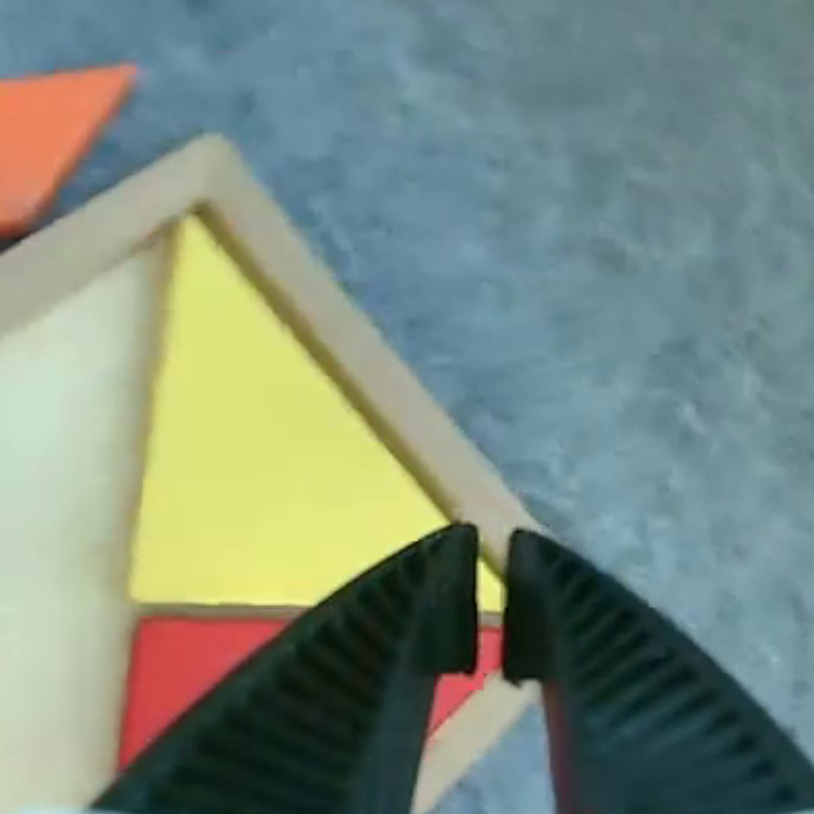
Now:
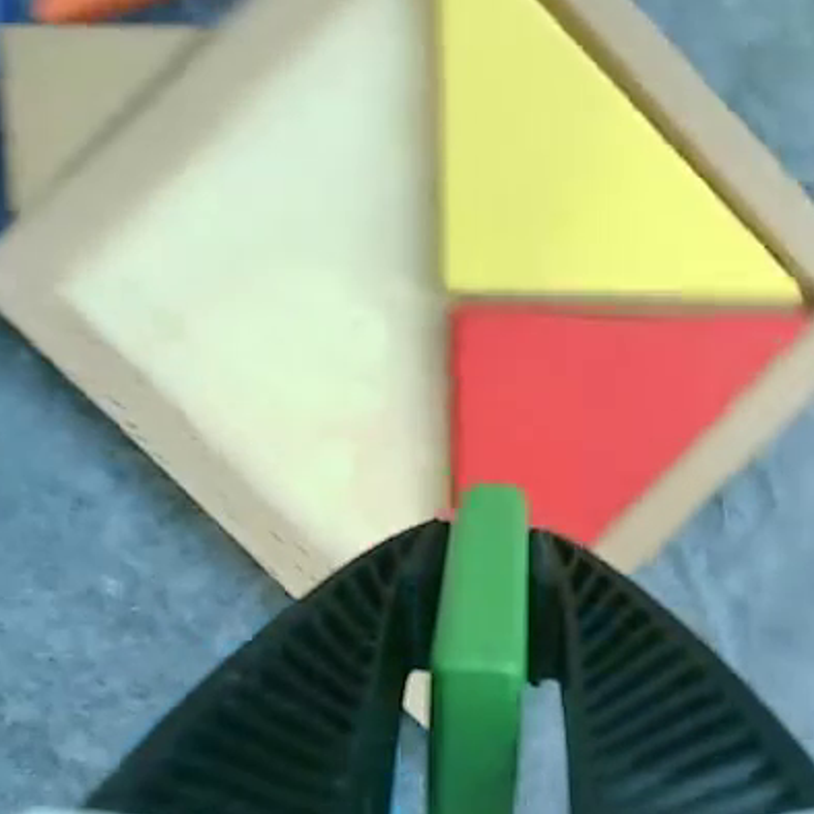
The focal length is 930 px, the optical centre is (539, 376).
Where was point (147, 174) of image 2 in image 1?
out of view
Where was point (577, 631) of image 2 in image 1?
on the gripper
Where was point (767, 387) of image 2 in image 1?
[485, 704]
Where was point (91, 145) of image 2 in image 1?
out of view
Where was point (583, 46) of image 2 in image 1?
[313, 345]
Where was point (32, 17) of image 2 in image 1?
out of view
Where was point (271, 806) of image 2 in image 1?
on the gripper
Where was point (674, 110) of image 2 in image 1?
[401, 413]
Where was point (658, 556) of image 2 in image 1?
out of view
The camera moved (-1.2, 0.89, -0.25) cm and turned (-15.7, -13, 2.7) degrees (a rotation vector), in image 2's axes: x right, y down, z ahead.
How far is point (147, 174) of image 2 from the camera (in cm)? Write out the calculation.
In image 1: out of view, so can't triangulate
Depth by eye ~ 16.3 cm
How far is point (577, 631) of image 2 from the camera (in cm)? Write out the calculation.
In image 1: it moves with the camera, so can't triangulate
Depth by eye ~ 10.2 cm
